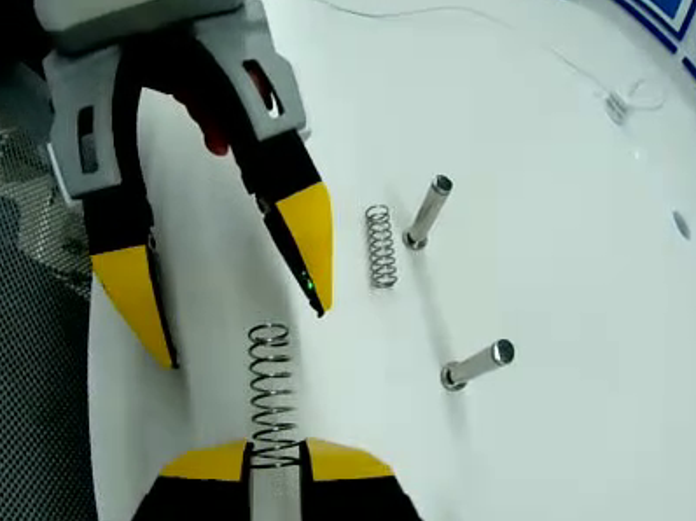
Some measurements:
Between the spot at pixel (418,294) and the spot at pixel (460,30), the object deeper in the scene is the spot at pixel (460,30).
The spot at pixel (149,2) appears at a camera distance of 88 mm.
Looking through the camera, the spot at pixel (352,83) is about 314 mm away.
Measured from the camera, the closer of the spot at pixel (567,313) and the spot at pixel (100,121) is the spot at pixel (100,121).
